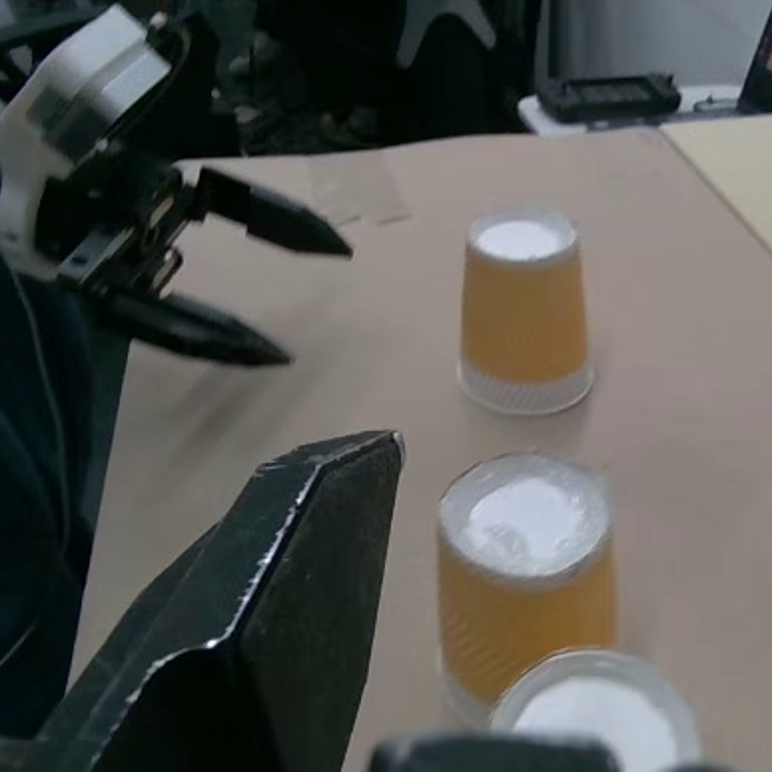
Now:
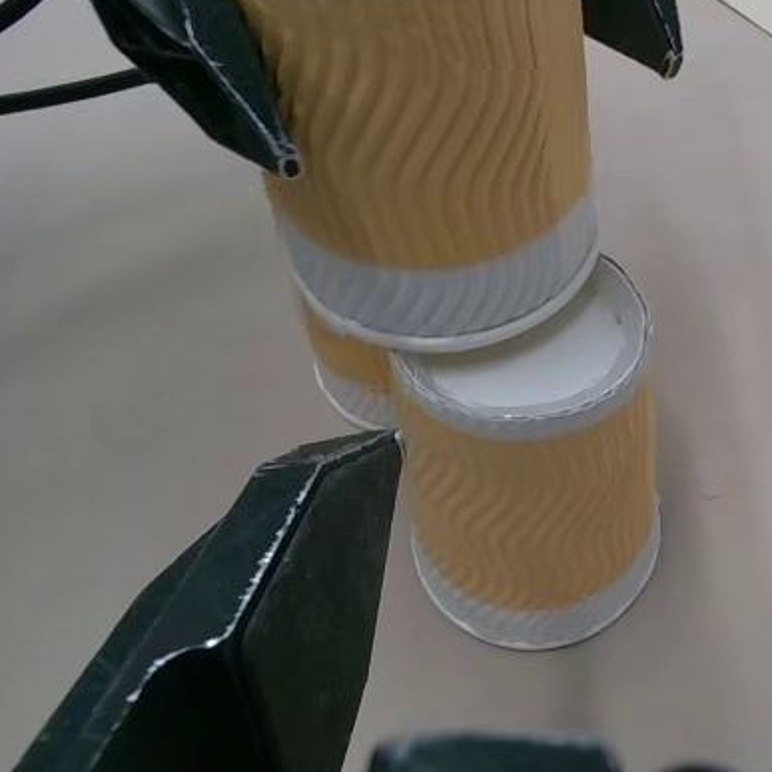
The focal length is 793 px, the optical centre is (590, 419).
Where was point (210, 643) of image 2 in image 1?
on the gripper
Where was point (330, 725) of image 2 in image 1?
on the gripper
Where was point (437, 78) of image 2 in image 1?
moved
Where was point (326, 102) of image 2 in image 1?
moved
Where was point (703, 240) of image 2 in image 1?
out of view
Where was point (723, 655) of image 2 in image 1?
out of view
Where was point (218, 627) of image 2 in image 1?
on the gripper
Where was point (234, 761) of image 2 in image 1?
on the gripper
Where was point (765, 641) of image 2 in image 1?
out of view
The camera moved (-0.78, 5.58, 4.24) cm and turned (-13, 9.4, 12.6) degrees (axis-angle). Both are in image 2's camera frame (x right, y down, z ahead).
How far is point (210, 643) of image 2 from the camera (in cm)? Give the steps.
In image 1: it moves with the camera, so can't triangulate
Depth by eye ~ 5.7 cm
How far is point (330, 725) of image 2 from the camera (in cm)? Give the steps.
In image 1: it moves with the camera, so can't triangulate
Depth by eye ~ 7.4 cm
